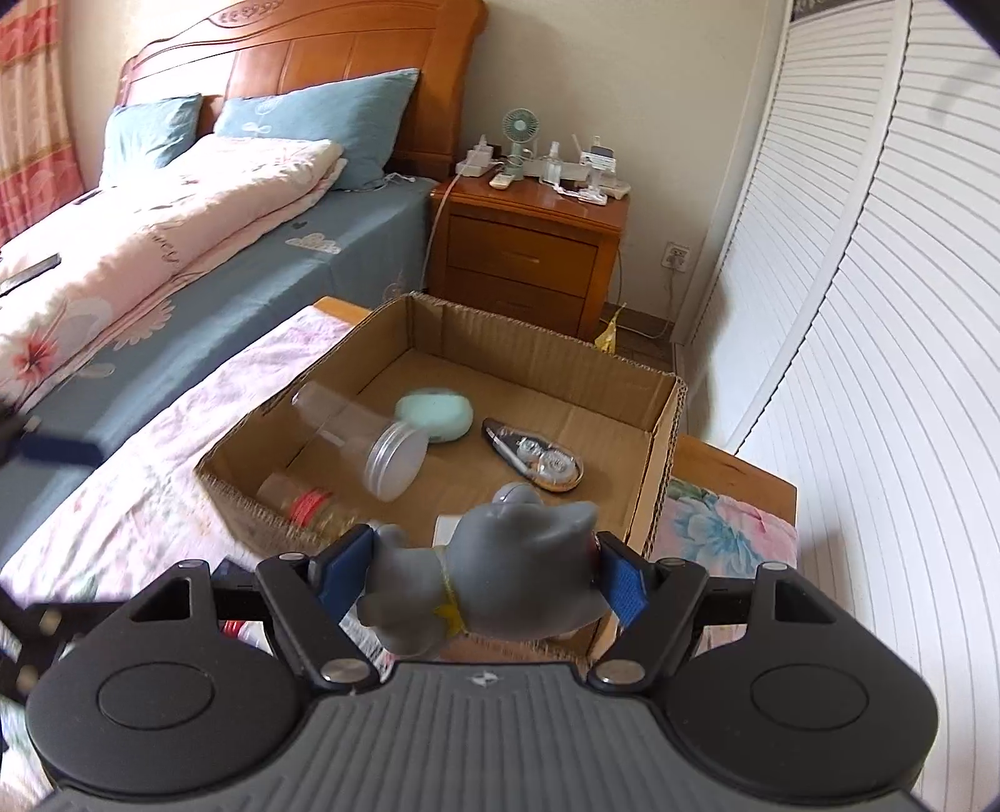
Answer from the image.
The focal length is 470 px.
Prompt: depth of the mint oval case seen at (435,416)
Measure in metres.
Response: 0.344

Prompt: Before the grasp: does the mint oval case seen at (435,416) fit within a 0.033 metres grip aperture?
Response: Nope

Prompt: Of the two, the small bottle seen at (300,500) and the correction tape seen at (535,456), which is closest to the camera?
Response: small bottle

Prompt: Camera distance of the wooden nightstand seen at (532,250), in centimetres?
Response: 107.4

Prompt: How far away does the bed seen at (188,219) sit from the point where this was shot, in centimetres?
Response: 67.4

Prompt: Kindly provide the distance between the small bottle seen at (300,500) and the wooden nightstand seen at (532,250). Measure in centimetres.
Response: 97.3

